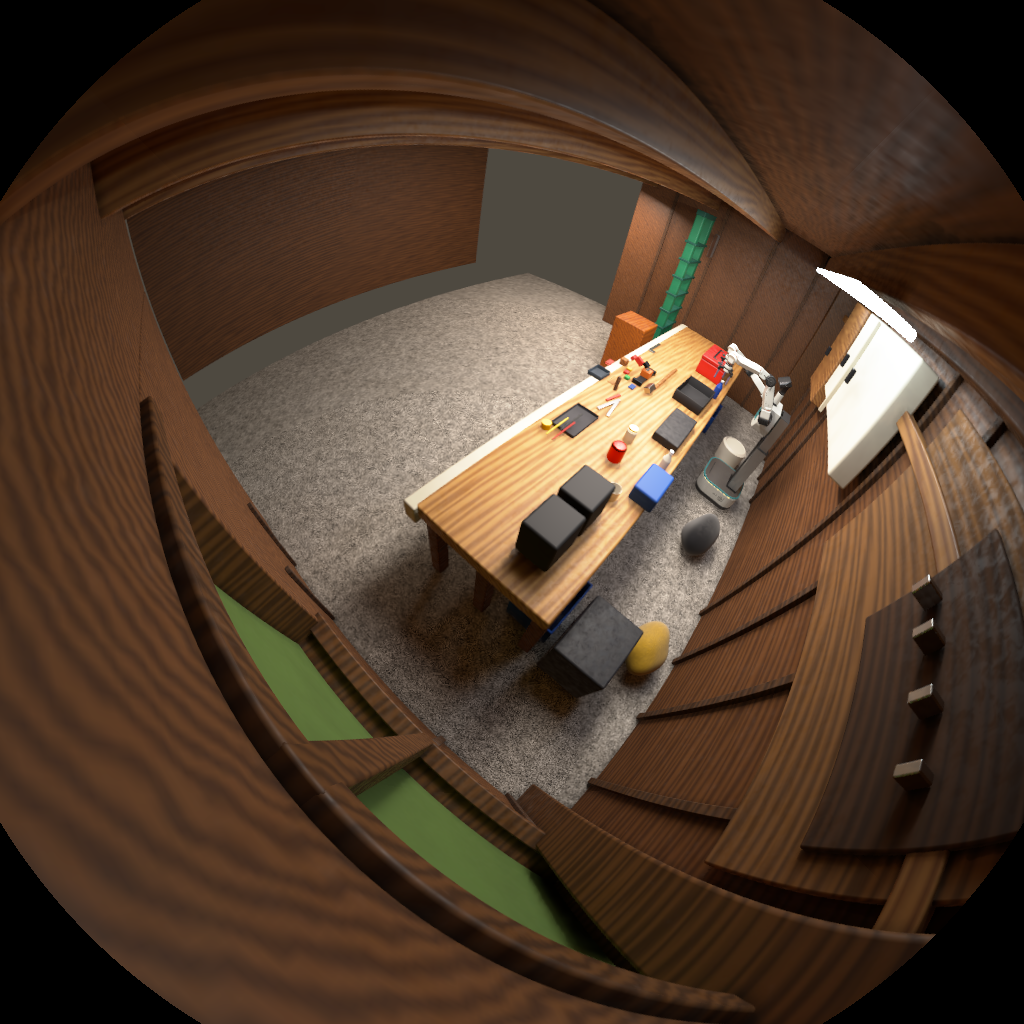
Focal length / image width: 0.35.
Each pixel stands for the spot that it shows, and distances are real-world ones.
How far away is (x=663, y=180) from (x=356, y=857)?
3998 millimetres

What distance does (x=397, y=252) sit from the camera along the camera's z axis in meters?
5.407

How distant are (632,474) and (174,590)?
2389 mm

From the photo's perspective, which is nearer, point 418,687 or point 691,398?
point 418,687

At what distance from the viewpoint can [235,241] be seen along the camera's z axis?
304.4cm

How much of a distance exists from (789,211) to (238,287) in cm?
671.8

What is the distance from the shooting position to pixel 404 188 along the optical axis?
4.400 metres

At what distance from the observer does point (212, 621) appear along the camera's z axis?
0.290m

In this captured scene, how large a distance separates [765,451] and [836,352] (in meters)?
1.396

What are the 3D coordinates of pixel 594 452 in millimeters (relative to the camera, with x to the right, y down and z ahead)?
(560, -404, 2385)

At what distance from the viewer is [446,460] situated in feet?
11.177

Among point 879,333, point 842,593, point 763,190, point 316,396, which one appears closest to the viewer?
point 842,593

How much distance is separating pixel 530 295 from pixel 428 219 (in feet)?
8.634

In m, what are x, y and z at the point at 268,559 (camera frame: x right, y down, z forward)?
(-1.066, 0.208, 1.323)

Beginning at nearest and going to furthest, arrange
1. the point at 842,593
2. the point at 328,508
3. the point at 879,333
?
the point at 842,593
the point at 879,333
the point at 328,508

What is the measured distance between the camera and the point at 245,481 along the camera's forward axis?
295.3 cm

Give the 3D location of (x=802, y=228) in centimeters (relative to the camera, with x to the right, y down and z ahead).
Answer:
(278.8, -272.1, 186.4)

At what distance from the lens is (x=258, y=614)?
1143 millimetres

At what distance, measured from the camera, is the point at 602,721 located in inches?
88.27

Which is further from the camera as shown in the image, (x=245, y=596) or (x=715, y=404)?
(x=715, y=404)

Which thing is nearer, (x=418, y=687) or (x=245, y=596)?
(x=245, y=596)

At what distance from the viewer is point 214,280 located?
3.204m

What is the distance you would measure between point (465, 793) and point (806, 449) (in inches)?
152.16
